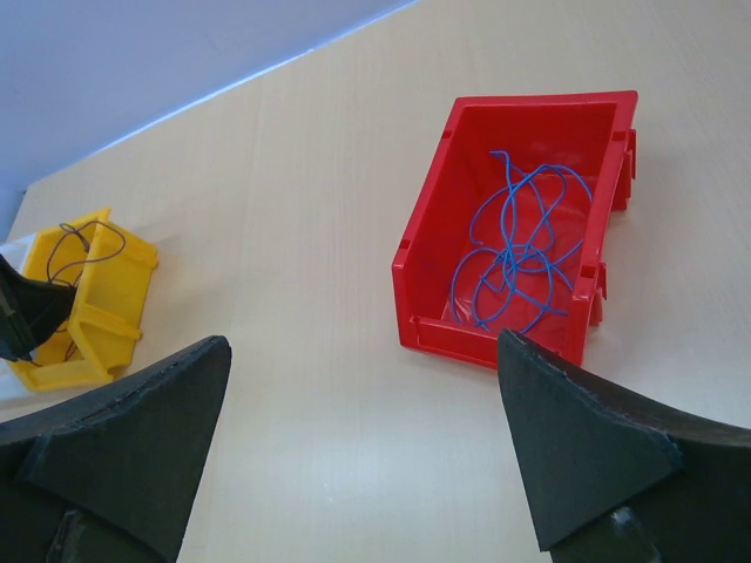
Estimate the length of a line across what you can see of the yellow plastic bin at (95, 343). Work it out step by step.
True span ≈ 18.7 cm
Edges: (62, 387), (103, 209)
Span in the image = √((103 − 62)² + (387 − 209)²) = 183 px
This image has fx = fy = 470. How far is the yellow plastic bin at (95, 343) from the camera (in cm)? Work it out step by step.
Depth = focal length × true span / span in the image = 470 × 18.7 / 183 = 48.0 cm
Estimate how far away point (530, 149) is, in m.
0.34
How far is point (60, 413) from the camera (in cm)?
8.5
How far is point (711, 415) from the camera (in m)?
0.26
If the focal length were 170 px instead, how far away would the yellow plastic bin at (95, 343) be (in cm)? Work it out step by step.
Depth = focal length × true span / span in the image = 170 × 18.7 / 183 = 17.4 cm
